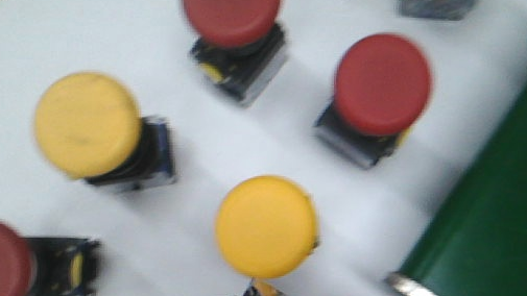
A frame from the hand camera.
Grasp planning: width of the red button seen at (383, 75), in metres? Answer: 0.036m
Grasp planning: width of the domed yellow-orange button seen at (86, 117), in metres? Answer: 0.037m
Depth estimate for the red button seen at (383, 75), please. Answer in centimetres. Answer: 19.3cm
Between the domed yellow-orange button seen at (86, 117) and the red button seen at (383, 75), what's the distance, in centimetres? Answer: 11.1cm
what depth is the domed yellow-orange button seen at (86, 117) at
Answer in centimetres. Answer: 18.8cm
